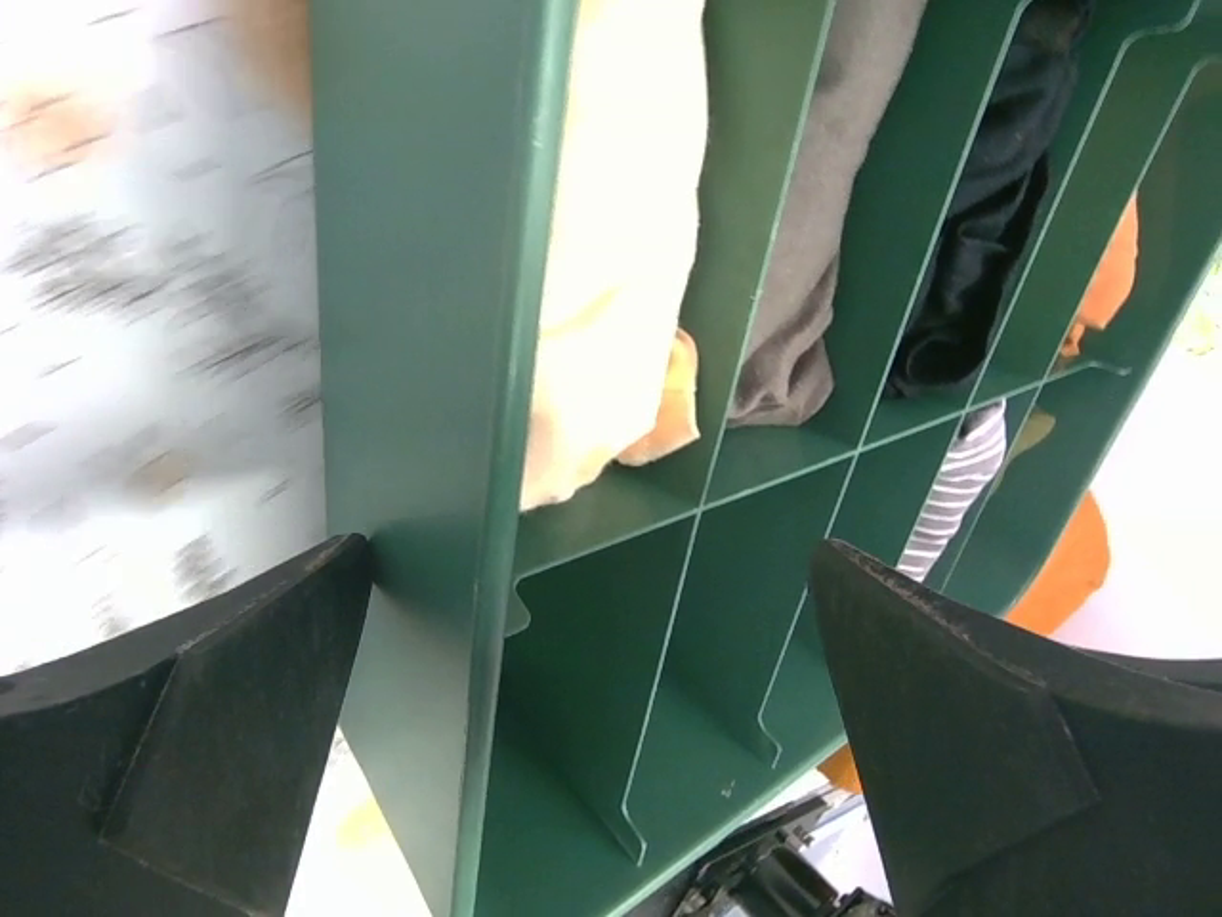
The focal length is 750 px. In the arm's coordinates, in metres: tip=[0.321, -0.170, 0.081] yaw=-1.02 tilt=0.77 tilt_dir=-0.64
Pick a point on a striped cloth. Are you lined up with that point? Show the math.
Striped cloth: at (978, 453)
Where the gripper would land if lowered vertically: (429, 431)
Error right in the image ≈ 0.163 m
Error up in the image ≈ -0.042 m
Image right, in the arm's axes = (cos(yaw), sin(yaw)) = (cos(-1.02), sin(-1.02)) = (0.523, -0.852)
Image up, in the arm's axes = (-sin(yaw), cos(yaw)) = (0.852, 0.523)
Move = error right × image right + error up × image up = 0.163 × (0.523, -0.852) + (-0.042) × (0.852, 0.523) = (0.049, -0.161) m
New position = tip + move = (0.321, -0.170) + (0.049, -0.161) = (0.370, -0.331) m
Distance to move = √(0.049² + (-0.161)²) = 0.168 m
Lined up (within 0.02 m)? 0.168 ≥ 0.02, so no
